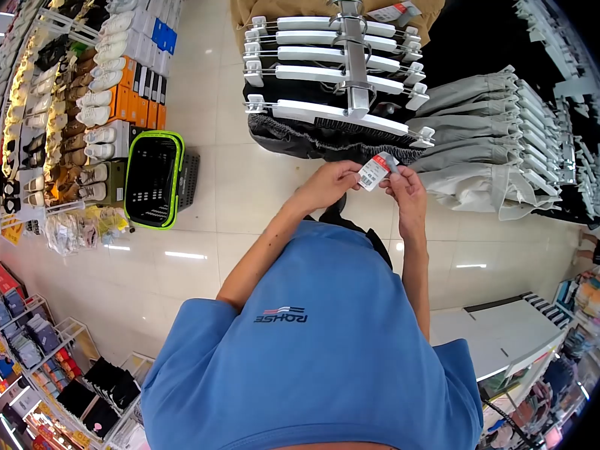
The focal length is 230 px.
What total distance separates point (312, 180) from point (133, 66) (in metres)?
1.525

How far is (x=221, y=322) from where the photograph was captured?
0.943 feet

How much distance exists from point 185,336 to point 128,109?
140.5 centimetres

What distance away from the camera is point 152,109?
123.5cm

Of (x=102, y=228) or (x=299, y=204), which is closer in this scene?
(x=299, y=204)

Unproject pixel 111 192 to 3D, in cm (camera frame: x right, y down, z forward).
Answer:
(-99.9, -17.6, 91.8)

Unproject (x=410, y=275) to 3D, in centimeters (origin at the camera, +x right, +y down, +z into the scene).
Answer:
(22.6, 10.0, 42.2)

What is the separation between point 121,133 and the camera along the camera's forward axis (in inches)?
38.46

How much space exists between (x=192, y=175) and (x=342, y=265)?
128.3 cm

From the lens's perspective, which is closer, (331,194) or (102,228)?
(331,194)

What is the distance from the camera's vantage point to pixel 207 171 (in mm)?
1484

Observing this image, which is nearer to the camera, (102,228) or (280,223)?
(280,223)

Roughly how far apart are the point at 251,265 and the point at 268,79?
0.330 metres

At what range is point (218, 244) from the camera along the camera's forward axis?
1578mm

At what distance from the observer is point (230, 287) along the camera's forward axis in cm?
39.8

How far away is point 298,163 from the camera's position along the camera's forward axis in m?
1.416

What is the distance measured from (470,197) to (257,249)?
761 mm

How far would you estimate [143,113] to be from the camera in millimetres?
1144

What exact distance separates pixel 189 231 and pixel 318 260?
1.484 m

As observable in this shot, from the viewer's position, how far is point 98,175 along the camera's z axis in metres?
0.834

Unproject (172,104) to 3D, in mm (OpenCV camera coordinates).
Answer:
(-1027, -1008, 1488)
